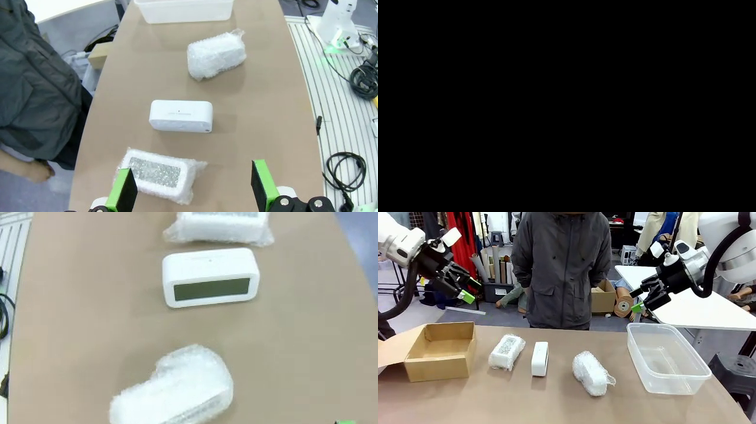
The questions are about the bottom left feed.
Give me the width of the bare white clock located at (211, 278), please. 8.1 cm.
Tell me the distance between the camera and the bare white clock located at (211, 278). 47.2 cm.
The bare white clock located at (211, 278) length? 13.2 cm.
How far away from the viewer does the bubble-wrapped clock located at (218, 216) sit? 54.4 cm.
